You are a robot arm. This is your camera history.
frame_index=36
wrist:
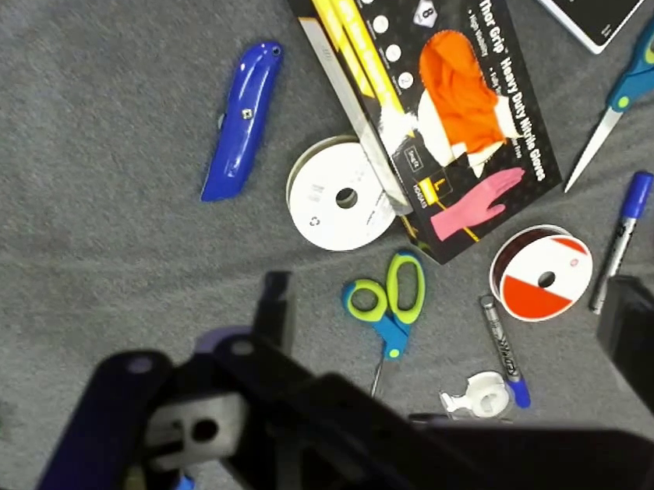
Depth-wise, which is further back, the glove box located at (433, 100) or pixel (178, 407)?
the glove box located at (433, 100)
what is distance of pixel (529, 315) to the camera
589 millimeters
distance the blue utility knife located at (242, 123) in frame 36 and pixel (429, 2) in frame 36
169 millimeters
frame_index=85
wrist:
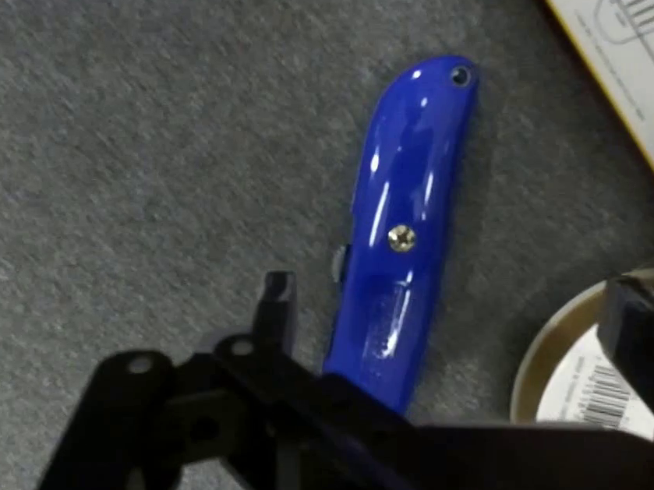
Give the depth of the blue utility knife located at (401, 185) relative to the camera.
177 millimeters
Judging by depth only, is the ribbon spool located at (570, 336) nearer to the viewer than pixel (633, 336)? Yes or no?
no
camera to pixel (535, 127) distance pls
183 millimeters
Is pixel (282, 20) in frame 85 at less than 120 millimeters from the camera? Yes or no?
no
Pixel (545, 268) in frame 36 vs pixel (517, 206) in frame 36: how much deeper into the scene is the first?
85 millimeters
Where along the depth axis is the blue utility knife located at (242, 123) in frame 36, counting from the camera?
457 millimeters
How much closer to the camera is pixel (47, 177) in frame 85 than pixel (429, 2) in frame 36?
198 millimeters
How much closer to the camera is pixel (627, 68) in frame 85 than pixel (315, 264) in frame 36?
405 millimeters
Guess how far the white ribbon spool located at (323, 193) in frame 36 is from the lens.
488 millimeters
